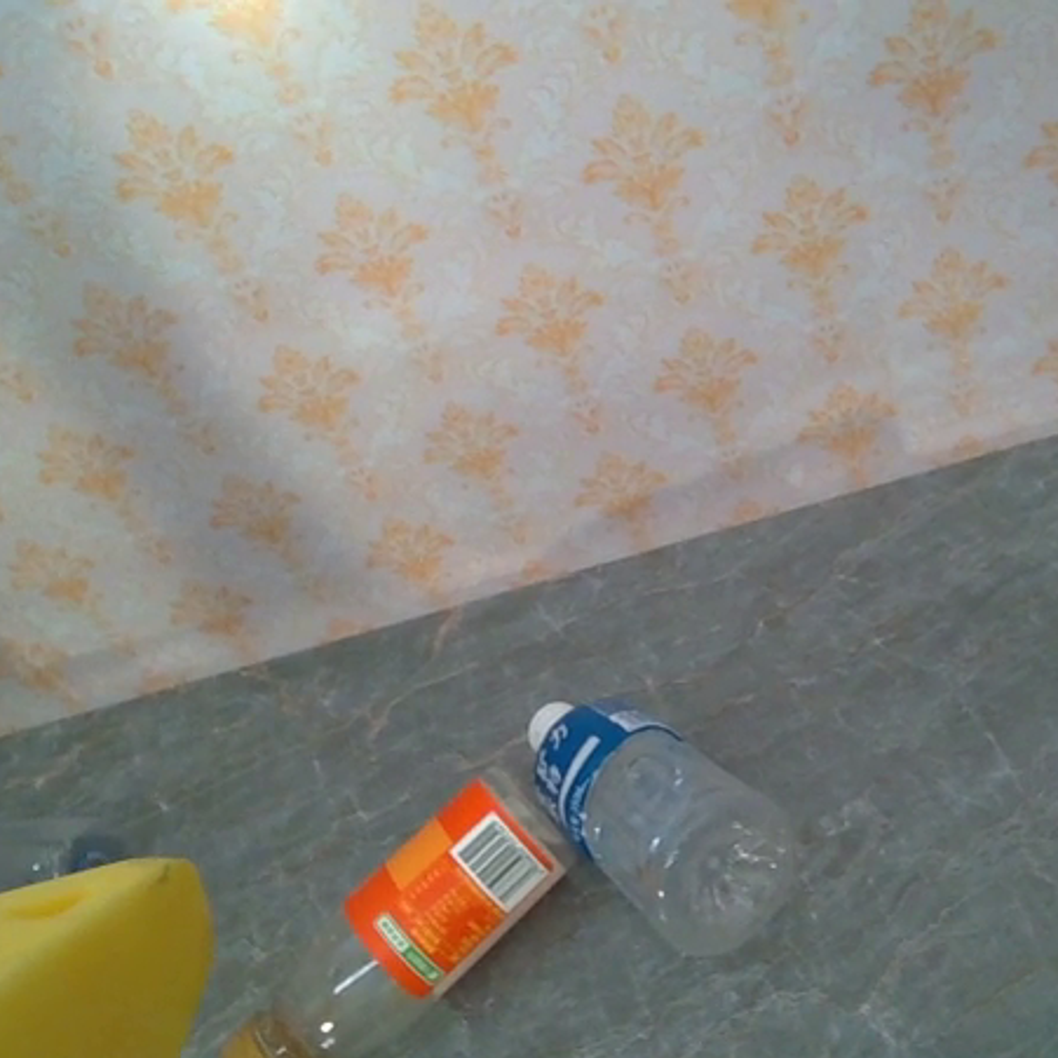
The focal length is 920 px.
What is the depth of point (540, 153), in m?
0.44
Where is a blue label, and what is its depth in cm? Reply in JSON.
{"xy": [585, 737], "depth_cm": 39.9}
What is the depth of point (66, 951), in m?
0.07
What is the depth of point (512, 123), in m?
0.43
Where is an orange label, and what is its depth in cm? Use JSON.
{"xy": [453, 885], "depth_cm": 37.3}
